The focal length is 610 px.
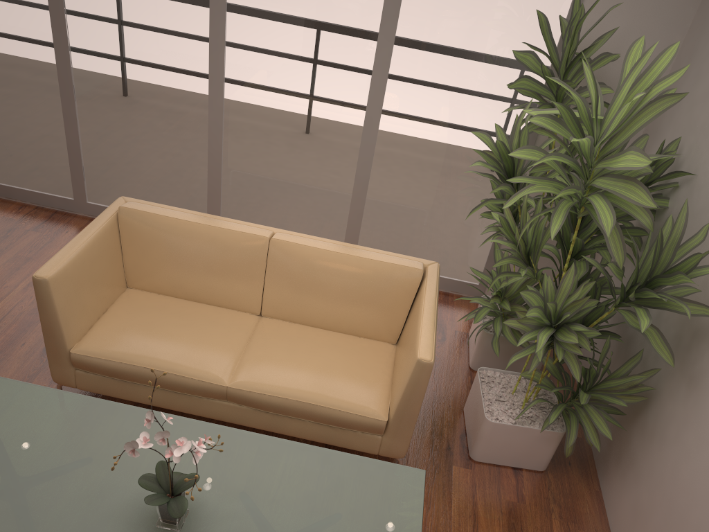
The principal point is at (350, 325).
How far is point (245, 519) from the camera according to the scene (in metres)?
2.10

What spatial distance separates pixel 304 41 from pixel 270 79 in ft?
1.07

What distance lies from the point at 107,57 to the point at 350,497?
3.26m

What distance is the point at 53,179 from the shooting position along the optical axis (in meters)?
4.48

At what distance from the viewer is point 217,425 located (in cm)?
242

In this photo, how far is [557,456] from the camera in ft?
11.0

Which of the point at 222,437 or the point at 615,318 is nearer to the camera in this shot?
the point at 222,437

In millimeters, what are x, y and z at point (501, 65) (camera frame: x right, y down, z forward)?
(890, -1524, 3585)

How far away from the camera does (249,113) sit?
3977 mm

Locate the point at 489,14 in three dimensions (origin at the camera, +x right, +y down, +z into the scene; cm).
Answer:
(79, -175, 344)

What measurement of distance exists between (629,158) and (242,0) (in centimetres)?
257

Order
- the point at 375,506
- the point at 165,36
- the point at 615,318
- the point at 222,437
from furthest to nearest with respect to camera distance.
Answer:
1. the point at 165,36
2. the point at 615,318
3. the point at 222,437
4. the point at 375,506

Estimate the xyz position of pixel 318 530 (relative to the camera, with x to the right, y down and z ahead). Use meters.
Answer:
(-0.11, 0.71, 2.11)

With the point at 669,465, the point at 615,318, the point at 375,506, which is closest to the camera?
the point at 375,506

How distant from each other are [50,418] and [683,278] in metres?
2.39

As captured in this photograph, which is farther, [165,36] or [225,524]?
[165,36]

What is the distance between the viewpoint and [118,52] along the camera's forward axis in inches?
152

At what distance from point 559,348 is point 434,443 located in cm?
95

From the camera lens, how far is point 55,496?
207cm

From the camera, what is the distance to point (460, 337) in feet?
13.5

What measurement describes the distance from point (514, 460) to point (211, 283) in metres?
1.84

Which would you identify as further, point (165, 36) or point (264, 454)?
point (165, 36)

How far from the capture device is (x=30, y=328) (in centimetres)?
354
